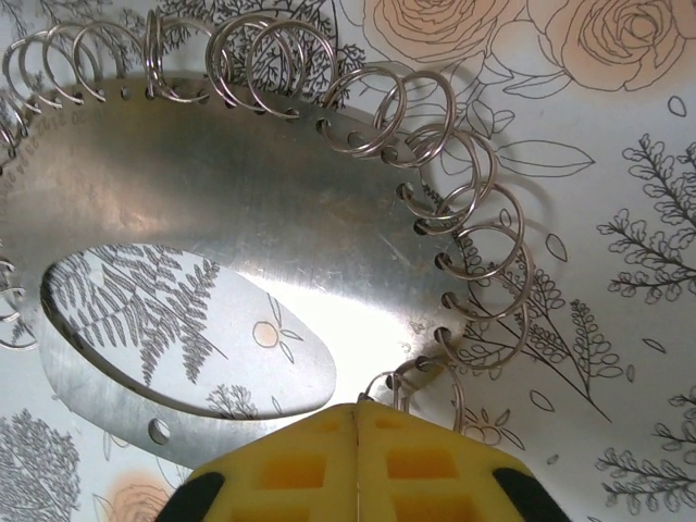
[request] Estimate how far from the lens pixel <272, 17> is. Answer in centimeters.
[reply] Close to 11.6 cm.
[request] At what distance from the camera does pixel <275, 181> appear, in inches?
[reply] I'd say 4.7 in.
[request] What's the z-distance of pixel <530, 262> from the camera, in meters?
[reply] Estimated at 0.099 m.
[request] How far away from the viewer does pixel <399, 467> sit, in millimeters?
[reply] Somewhere near 71 mm.
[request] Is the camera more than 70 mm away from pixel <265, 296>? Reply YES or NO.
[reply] YES
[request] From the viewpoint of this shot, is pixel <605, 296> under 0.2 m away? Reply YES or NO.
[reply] YES
